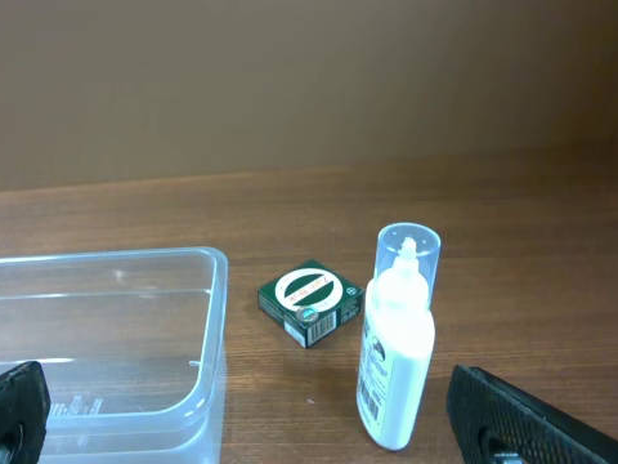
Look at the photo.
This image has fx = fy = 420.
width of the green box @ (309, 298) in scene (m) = 0.066
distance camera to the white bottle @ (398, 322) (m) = 0.212
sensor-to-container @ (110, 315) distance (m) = 0.382
